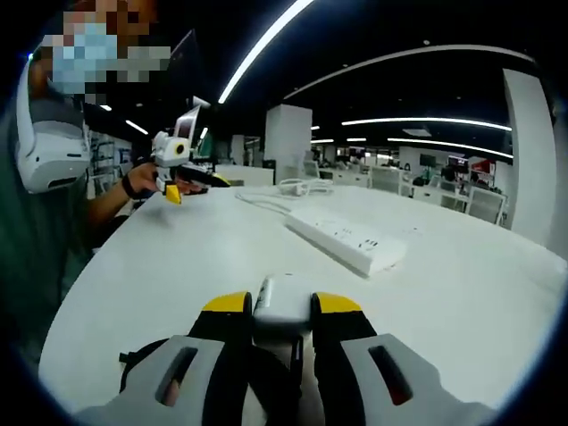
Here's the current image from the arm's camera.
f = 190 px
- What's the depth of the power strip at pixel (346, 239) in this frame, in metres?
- It's roughly 0.238 m from the lens.
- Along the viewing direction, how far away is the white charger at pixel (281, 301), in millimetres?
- The depth is 107 mm.
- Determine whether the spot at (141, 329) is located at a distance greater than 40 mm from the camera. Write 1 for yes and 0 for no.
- 1
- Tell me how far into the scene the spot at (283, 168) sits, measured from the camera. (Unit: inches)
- 195.6 in.
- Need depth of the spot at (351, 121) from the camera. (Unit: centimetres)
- It's 473.2 cm away.
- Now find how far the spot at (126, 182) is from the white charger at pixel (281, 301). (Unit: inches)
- Estimated: 18.8 in.
